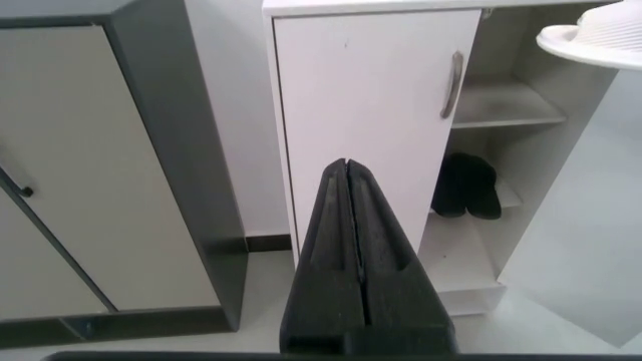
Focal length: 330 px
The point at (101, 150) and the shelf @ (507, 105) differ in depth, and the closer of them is the point at (101, 150).
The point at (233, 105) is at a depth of 56 centimetres.
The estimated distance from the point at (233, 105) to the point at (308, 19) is 30 centimetres.
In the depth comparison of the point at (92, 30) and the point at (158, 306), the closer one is the point at (92, 30).
